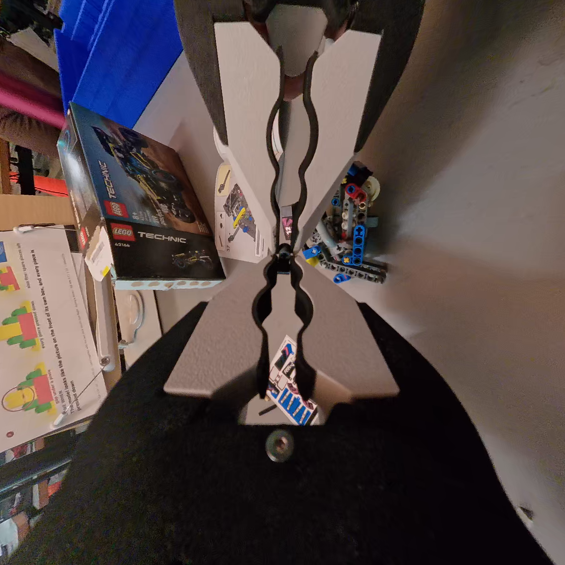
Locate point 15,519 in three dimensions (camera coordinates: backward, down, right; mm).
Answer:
(-1020, 1021, -1148)

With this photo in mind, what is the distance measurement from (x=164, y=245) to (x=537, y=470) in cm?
38.1

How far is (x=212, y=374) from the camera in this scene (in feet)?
0.23

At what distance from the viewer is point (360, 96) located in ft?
0.33

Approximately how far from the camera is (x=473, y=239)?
0.18 m

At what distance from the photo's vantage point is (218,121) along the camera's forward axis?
4.13 inches

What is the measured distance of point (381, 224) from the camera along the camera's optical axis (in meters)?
0.22

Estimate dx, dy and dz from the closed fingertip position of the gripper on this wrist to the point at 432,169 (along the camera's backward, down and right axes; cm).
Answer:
(-4.6, -8.0, 12.5)

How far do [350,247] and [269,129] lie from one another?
0.11 meters

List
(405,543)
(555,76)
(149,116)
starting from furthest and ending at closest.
(149,116), (555,76), (405,543)

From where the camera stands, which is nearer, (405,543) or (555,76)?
(405,543)

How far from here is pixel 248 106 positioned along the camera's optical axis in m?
0.10

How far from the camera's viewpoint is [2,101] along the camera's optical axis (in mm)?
431

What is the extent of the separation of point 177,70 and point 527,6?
46.2 cm

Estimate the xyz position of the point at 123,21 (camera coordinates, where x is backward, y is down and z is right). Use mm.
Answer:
(-338, -372, -226)

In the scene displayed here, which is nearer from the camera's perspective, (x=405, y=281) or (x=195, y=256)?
(x=405, y=281)

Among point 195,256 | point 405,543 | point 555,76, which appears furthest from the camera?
point 195,256

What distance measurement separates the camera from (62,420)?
310 mm

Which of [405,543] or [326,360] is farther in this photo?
[326,360]

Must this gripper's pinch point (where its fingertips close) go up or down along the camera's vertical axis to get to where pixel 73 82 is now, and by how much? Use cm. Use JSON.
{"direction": "up", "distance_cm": 38.0}

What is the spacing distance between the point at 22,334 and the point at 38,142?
49.9 cm

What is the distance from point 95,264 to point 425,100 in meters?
0.36

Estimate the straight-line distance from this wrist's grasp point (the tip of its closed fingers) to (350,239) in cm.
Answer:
7.0

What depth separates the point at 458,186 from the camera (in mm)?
189

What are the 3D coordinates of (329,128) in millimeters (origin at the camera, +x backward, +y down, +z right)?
(-107, -70, 21)

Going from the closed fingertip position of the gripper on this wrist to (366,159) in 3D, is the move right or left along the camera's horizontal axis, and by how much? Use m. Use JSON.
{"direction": "right", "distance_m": 0.082}

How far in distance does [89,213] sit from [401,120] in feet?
1.07
